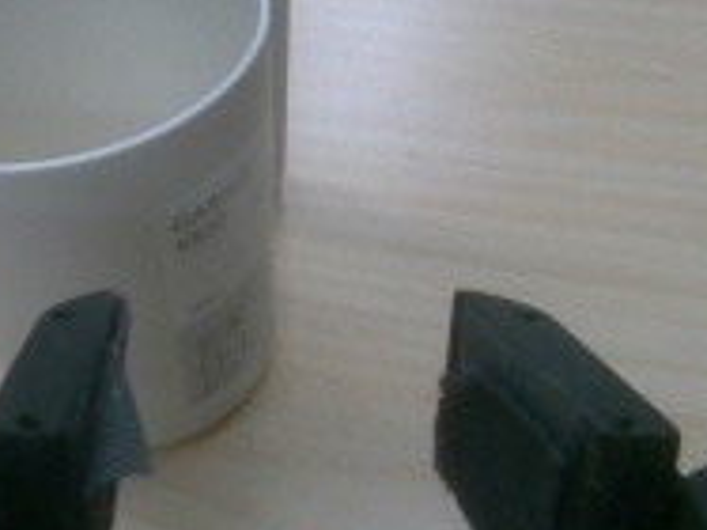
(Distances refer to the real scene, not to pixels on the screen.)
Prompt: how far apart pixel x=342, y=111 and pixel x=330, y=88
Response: 0.013 meters

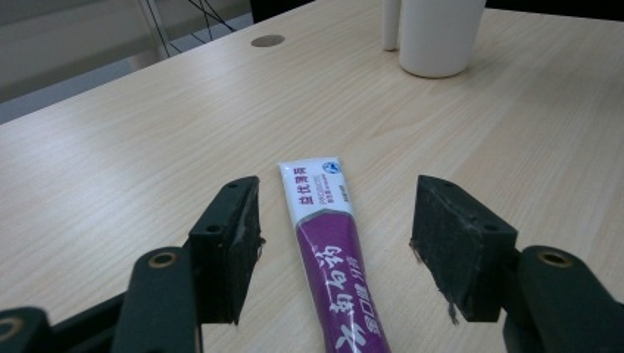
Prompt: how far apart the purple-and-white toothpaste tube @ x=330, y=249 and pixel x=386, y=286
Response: 0.038 meters

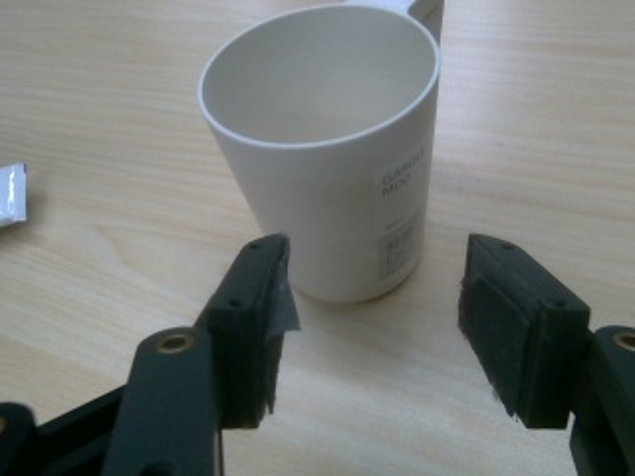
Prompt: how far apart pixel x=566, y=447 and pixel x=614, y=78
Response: 0.225 meters

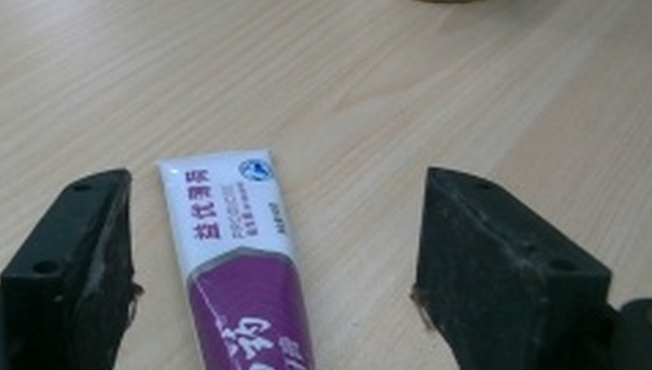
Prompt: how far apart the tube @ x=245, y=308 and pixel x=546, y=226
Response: 0.090 meters

